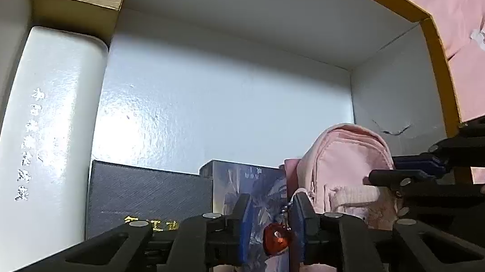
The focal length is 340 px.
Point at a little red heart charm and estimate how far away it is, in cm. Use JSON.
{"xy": [277, 238], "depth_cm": 21.4}
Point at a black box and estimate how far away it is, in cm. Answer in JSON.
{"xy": [145, 199], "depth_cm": 17.3}
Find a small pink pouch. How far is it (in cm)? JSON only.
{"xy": [348, 163], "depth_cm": 23.1}
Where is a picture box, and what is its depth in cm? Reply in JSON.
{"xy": [247, 177], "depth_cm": 22.1}
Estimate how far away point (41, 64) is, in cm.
16.7
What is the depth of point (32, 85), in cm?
16.1
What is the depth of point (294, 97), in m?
0.295
